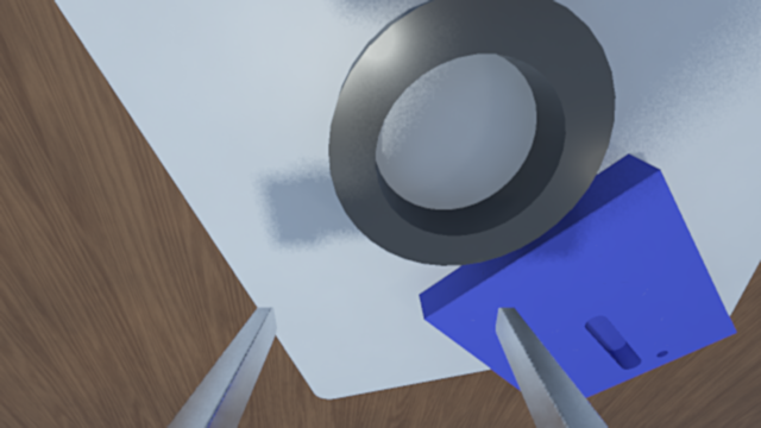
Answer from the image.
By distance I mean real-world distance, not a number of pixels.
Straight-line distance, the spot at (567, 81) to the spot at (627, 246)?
0.100 meters
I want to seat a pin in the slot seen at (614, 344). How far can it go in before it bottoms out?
0.015 meters
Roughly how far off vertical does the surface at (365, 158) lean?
90 degrees
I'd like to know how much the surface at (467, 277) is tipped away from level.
90 degrees
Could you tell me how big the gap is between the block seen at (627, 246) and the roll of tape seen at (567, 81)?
0.010 meters
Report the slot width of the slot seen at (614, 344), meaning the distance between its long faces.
0.014 meters
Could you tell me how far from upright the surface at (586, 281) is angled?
90 degrees
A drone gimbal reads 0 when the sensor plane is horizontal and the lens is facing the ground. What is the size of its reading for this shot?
32 degrees
